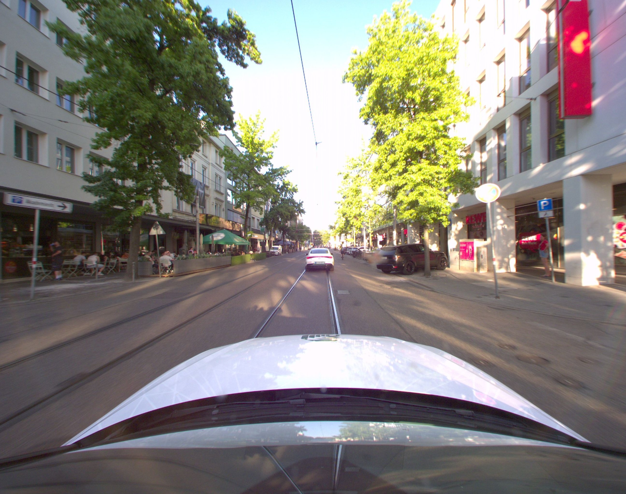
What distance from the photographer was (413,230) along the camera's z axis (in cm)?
2415

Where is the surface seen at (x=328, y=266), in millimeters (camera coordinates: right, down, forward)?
(636, 1251, 13972)

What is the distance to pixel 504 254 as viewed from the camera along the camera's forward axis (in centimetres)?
1208

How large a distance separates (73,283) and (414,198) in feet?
52.8

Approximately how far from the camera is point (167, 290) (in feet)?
29.4

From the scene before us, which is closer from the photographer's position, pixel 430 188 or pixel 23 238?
pixel 430 188

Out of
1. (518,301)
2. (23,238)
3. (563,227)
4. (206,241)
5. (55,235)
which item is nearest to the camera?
(518,301)

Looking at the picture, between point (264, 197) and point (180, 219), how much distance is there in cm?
937

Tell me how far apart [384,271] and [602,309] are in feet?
30.5

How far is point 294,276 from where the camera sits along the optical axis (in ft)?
40.2

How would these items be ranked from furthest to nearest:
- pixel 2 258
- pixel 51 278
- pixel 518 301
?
pixel 51 278, pixel 2 258, pixel 518 301

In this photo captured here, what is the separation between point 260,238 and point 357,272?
98.4 ft

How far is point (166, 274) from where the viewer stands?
13178 mm

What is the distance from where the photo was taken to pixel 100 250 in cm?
1438

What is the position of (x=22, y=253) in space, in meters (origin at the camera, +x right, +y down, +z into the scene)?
(-15.54, 0.42, 12.33)

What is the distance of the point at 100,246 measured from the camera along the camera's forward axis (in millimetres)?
14512

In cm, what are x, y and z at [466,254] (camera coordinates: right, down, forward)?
(854, 48, 1339)

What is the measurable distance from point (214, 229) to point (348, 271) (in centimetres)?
1623

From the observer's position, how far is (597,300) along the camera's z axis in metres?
6.36

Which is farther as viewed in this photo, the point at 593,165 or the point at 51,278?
the point at 51,278

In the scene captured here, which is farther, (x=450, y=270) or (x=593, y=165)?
(x=450, y=270)

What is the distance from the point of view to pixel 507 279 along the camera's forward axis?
995cm

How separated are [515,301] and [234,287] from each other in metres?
9.16
